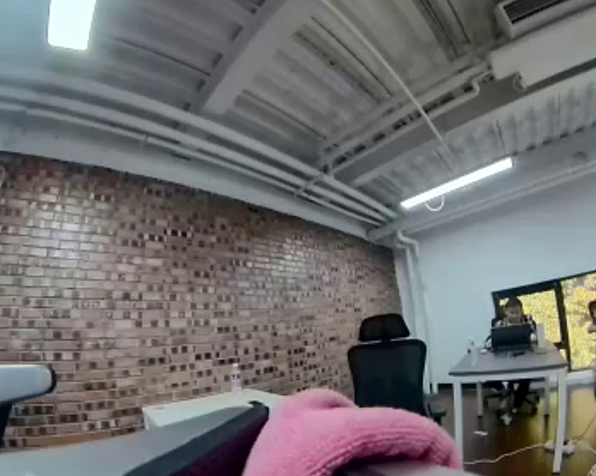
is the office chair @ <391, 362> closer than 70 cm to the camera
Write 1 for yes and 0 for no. 0
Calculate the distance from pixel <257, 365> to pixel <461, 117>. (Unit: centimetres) 264.9 cm
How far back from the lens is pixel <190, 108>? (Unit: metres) 1.858 m
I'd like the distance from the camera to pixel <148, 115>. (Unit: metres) 1.683 m
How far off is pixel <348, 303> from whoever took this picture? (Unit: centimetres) 292.0 cm
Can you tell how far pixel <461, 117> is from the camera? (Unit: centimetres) 197.5 cm
